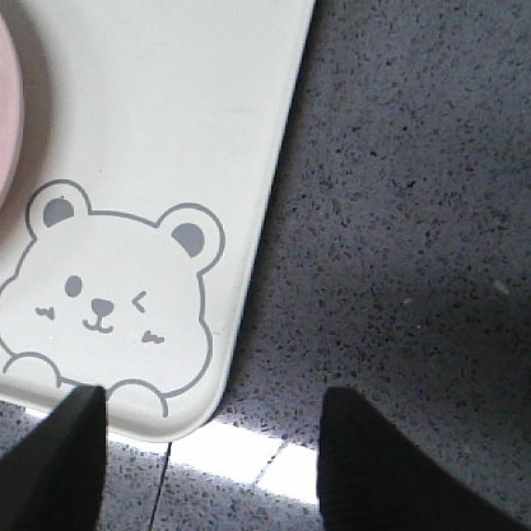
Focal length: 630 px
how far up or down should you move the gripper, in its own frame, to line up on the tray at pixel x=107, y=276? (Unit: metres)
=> down by 0.040
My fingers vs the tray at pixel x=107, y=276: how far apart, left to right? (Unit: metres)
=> left by 0.051
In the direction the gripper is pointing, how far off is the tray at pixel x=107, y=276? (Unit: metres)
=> 0.187
